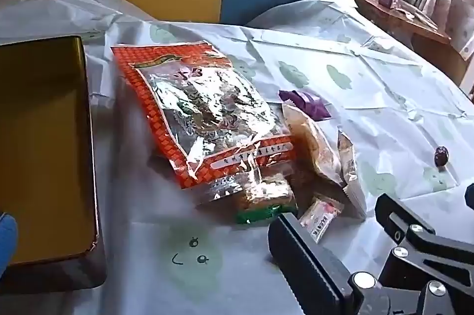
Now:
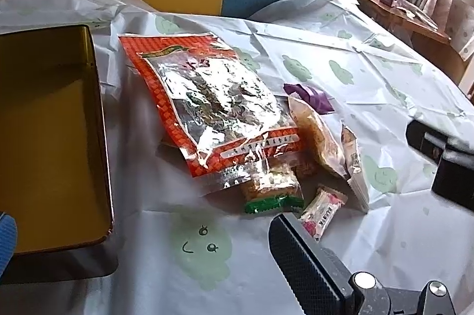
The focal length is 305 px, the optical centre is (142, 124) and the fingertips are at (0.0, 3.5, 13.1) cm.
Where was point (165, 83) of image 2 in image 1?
[156, 93]
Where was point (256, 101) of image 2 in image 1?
[249, 110]
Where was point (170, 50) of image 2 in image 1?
[163, 60]
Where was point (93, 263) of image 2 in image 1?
[81, 275]
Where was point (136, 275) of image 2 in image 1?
[125, 287]
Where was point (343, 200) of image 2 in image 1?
[339, 208]
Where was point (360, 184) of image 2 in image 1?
[356, 191]
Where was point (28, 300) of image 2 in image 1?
[17, 311]
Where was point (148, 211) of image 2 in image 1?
[138, 223]
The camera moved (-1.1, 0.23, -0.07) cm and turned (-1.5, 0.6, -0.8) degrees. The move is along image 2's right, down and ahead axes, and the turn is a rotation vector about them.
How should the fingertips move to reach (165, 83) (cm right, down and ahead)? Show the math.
Match in image 1: (156, 93)
Lens distortion: small
Corrected for the turn = (156, 93) rotated by (1.5, -0.6, 0.8) degrees = (153, 85)
Parallax in x = 153 - 165 = -12 px
Pixels from centre = 153 - 142 = 11 px
Depth = (focal length * move right - pixels from centre * move ahead) / parallax = (305 * (-1.1) - 11 * (-0.07)) / (-12) = (-335.5 - (-0.77)) / (-12) = -334.73 / (-12) = 27.9 cm
Right of the camera = (x - centre x) * depth / focal length = (165 - 142) * 27.9 / 305 = 2.1 cm
Down from the camera = (y - centre y) * depth / focal length = (83 - 124) * 27.9 / 305 = -3.8 cm
Offset = (right, down, depth) - fingertips = (2.1, -3.8, 27.9) - (0.0, 3.5, 13.1) = (2.1, -7.3, 14.8) cm
Is that point where the fingertips would close? no
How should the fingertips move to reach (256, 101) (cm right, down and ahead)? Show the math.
Match in image 1: (249, 110)
Lens distortion: too large to triangulate
Estimated depth ~ 27.3 cm
Right of the camera ~ 10.8 cm
Down from the camera ~ -2.1 cm
Offset = (right, down, depth) - fingertips = (10.8, -2.1, 27.3) - (0.0, 3.5, 13.1) = (10.8, -5.6, 14.2) cm
Is that point where the fingertips would close? no
